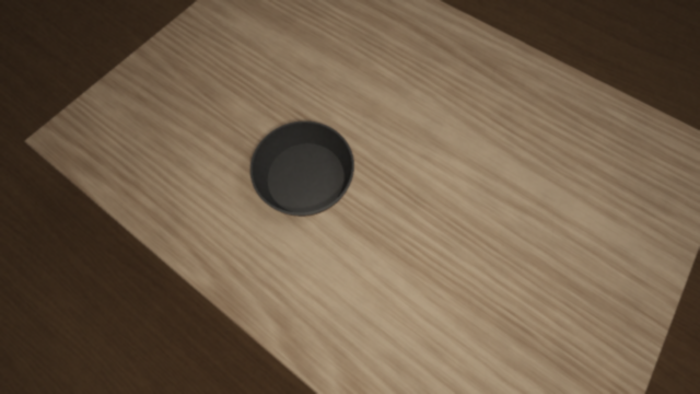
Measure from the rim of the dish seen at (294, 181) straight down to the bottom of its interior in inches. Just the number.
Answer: 1.6
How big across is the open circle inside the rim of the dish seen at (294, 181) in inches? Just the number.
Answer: 5.4
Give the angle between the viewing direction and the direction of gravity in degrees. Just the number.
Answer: 21
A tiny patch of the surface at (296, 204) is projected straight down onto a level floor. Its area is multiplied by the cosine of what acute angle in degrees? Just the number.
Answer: 0
